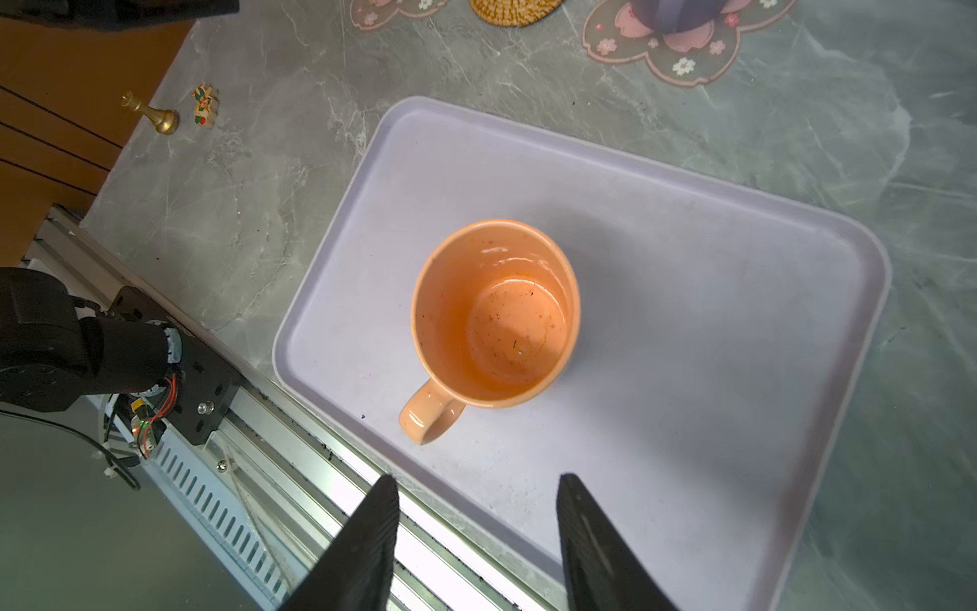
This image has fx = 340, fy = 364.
With 9 cm more along my pointing direction, would I still be short of the orange cup at 493,318?
Yes.
Does the direction the gripper faces take it within 3 cm of the orange cup at 493,318?
No.
